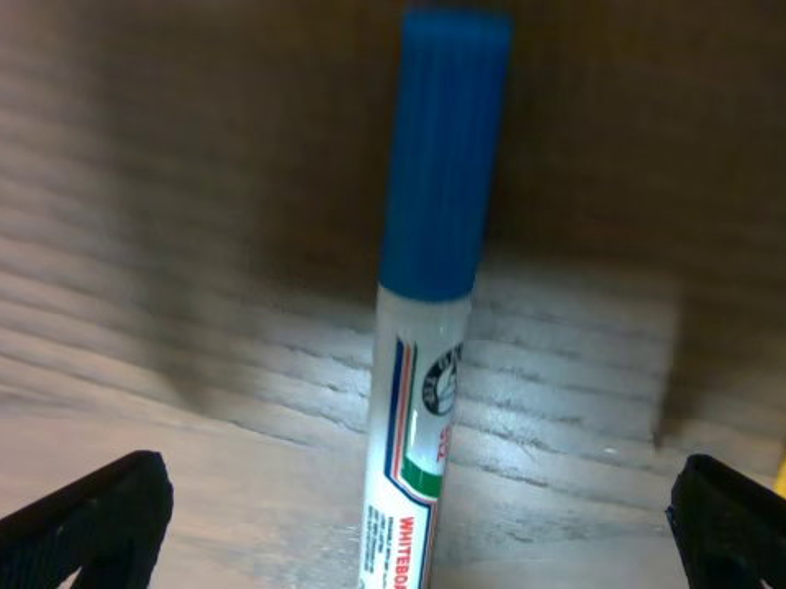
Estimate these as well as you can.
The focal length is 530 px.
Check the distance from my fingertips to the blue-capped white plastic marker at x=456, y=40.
About 0.072 meters from the blue-capped white plastic marker at x=456, y=40.
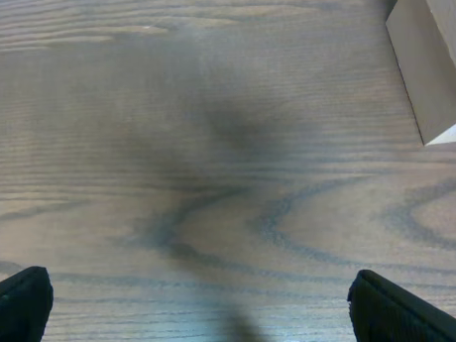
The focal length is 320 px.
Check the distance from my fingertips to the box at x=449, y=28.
About 0.259 meters from the box at x=449, y=28.
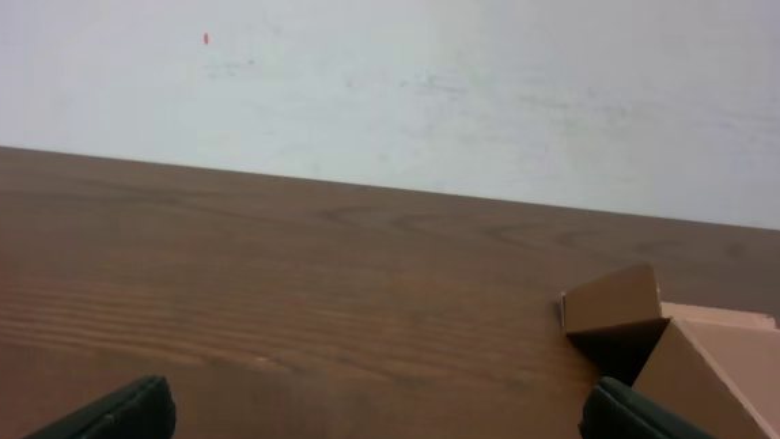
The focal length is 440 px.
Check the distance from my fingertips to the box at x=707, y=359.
About 0.212 meters from the box at x=707, y=359.
